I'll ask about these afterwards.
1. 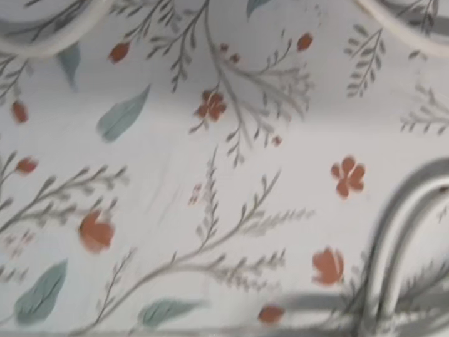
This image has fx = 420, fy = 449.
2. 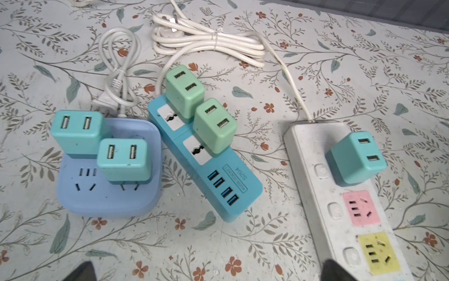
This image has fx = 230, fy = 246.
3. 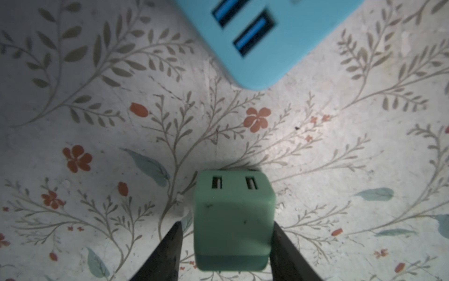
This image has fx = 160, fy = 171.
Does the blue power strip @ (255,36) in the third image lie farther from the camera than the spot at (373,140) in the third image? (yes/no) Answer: No
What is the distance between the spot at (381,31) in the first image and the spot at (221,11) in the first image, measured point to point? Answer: Approximately 0.077 meters
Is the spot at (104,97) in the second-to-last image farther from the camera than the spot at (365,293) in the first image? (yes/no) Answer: Yes
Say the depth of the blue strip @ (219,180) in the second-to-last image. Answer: Approximately 0.243 meters
